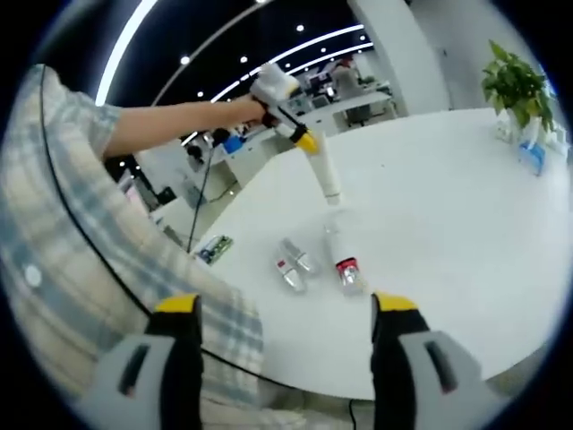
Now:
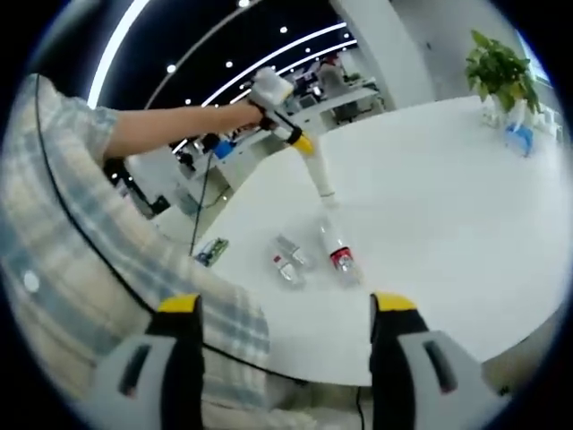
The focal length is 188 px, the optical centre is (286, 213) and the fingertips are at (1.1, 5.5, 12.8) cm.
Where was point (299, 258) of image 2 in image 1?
[304, 264]
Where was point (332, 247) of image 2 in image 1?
[338, 255]
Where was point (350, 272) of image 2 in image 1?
[355, 284]
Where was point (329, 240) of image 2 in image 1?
[335, 247]
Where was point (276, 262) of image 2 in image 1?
[280, 267]
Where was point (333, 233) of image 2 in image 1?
[339, 239]
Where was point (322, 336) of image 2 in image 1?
[323, 345]
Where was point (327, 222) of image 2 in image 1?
[333, 227]
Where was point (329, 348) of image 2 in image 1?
[329, 357]
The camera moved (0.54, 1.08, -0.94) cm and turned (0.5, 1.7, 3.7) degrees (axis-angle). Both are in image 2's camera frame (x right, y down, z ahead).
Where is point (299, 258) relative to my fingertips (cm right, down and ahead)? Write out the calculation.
In image 1: (304, 264)
Lens distortion: small
With the camera's turn undone = (304, 264) rotated by (-0.5, -1.7, -3.7) degrees = (302, 265)
Shift in y = 265 − 258 = 7 px, too small to triangulate
Depth by eye ≈ 34.6 cm
Right of the camera ≈ 2.4 cm
Down from the camera ≈ 8.5 cm
Offset = (right, down, depth) − fingertips = (2.4, 8.5, 34.6) − (1.1, 5.5, 12.8) = (1.3, 3.0, 21.8) cm
Between the fingers? no
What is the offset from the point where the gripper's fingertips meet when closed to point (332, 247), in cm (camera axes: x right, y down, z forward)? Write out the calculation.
In image 1: (338, 255)
Lens distortion: small
With the camera's turn undone = (338, 255) rotated by (-0.5, -1.7, -3.7) degrees = (335, 253)
Shift in y = 253 − 247 = 6 px, too small to triangulate
Depth by eye ≈ 30.5 cm
Right of the camera ≈ 7.7 cm
Down from the camera ≈ 5.7 cm
Offset = (right, down, depth) − fingertips = (7.7, 5.7, 30.5) − (1.1, 5.5, 12.8) = (6.6, 0.2, 17.7) cm
Between the fingers? no
